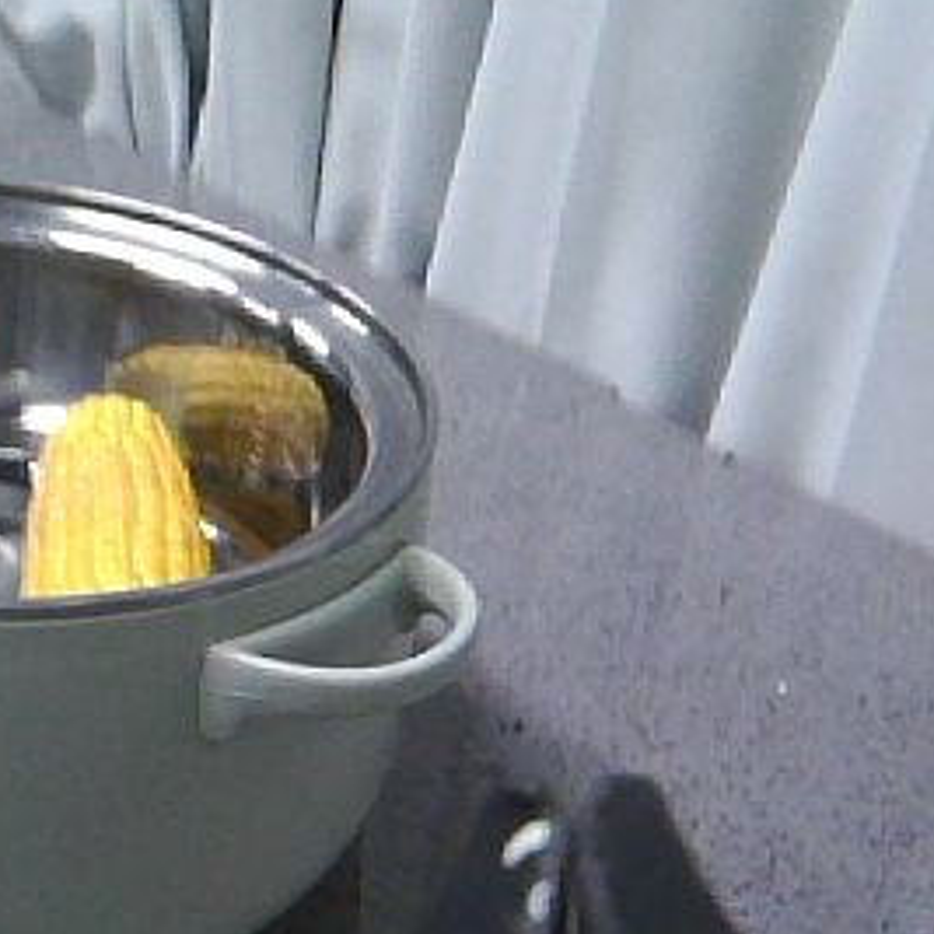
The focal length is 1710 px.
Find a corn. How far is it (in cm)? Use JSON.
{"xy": [117, 498], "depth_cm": 46.9}
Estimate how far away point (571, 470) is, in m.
0.76
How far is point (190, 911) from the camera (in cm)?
41.4
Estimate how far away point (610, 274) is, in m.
0.83
